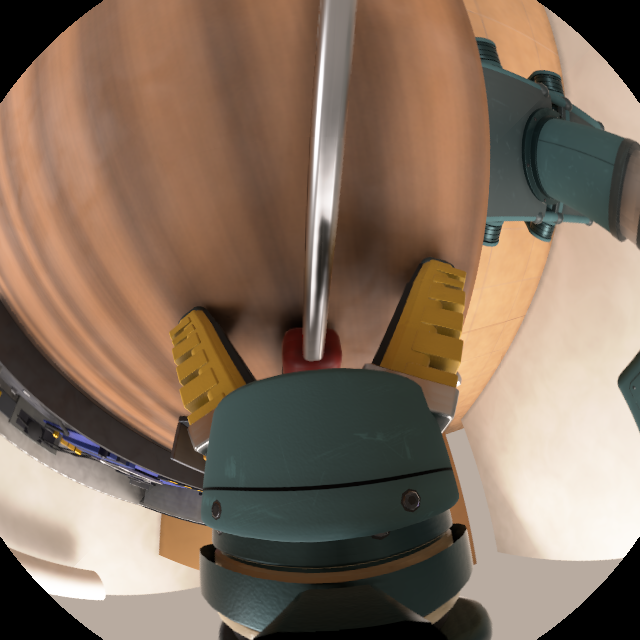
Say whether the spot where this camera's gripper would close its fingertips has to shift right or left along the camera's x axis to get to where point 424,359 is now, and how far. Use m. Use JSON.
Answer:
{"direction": "right", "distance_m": 0.034}

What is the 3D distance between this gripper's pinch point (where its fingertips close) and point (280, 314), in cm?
1.9

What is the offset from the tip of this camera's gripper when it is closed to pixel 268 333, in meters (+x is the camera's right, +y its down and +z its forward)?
(-0.026, 0.015, 0.014)

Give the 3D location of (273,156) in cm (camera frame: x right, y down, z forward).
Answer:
(-1.7, -6.1, 7.1)

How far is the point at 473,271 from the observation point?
0.365 feet

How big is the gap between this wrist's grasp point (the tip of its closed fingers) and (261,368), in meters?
0.066

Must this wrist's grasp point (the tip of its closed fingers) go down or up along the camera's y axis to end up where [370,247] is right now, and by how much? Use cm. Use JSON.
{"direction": "up", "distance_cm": 2.5}

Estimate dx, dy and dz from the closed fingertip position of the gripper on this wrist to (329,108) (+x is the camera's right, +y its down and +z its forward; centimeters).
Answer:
(0.6, -4.8, -7.5)

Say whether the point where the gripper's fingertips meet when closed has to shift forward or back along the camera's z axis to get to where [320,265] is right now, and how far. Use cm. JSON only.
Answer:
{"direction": "back", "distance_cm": 4.1}

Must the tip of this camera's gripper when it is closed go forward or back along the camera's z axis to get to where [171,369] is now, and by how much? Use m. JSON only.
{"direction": "forward", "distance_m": 0.034}

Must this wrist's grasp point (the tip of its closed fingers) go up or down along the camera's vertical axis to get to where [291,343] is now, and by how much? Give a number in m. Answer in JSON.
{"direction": "down", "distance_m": 0.019}

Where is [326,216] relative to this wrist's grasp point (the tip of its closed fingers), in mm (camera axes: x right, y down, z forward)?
(5, -24, -53)

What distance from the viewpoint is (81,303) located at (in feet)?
0.333

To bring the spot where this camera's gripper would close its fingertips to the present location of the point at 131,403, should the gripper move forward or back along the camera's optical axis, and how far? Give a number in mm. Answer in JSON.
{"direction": "forward", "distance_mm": 77}

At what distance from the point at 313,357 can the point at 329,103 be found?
101mm

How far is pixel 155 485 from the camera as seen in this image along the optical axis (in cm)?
59.4

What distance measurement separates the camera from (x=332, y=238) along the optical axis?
71 mm

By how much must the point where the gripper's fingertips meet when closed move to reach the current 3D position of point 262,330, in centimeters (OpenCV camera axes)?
(-2.9, 1.3, 1.2)
